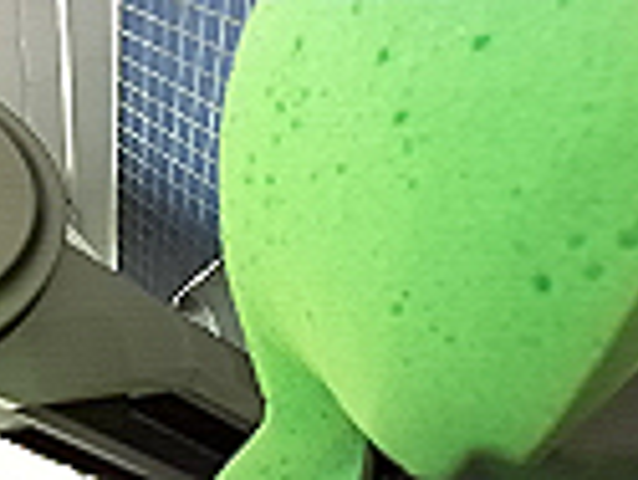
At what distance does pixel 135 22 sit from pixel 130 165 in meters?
0.321

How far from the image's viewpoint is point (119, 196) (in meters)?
1.157

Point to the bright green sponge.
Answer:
(461,222)

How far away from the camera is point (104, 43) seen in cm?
95.8

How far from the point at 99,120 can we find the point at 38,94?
0.430 feet

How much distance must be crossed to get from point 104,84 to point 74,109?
0.280ft

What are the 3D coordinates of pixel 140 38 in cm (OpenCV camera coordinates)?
(-36.1, -40.9, 92.3)

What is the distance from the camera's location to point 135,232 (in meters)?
1.171

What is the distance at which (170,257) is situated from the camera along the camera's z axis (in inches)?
44.01

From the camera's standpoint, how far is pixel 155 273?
118.4 centimetres

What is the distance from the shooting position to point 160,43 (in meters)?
0.893

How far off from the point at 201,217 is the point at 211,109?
0.239 metres

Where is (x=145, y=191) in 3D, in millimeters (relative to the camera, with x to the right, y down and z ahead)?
(-412, -116, 1084)

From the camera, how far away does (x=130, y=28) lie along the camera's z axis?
0.931 m

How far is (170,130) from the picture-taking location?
95.8 cm
